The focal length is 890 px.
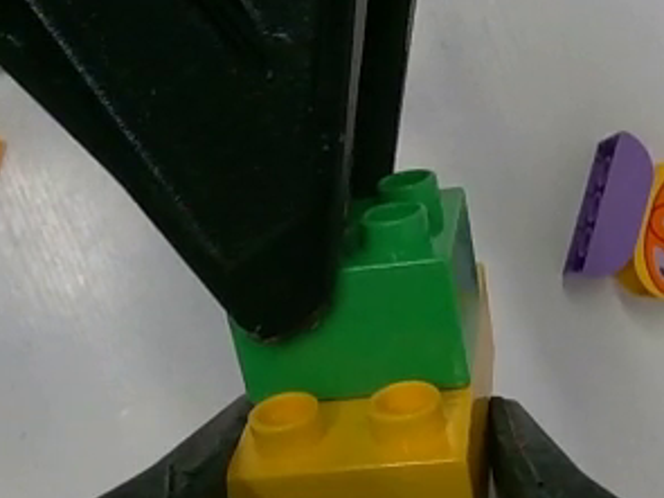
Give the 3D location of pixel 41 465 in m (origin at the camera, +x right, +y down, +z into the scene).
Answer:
(-0.126, 0.095, 0.392)

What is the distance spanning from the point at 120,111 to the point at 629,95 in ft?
1.100

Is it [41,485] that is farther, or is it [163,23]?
[41,485]

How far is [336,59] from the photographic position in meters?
0.105

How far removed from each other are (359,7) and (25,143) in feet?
1.053

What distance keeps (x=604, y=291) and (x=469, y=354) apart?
29.0 cm

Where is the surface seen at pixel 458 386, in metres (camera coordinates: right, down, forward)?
(0.018, 0.019, 0.123)

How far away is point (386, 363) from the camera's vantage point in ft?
0.405

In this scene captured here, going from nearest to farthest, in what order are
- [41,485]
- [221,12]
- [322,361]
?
[221,12] < [322,361] < [41,485]

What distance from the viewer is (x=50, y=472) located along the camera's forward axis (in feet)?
1.287

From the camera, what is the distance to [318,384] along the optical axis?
0.126m

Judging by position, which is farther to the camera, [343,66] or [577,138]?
[577,138]

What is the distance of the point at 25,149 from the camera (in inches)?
15.59

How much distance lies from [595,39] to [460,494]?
0.331 m

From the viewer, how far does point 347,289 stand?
0.120 m

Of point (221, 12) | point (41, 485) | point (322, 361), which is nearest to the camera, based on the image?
point (221, 12)

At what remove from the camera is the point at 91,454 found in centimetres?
39.3

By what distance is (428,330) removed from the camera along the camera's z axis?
121 millimetres

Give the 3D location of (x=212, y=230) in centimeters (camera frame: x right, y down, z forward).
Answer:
(-1.5, -0.2, 11.4)

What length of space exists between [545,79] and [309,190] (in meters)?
0.314

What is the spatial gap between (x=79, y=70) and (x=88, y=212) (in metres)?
0.296

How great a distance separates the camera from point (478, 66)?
39.9 centimetres

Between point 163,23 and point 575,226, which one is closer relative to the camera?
point 163,23
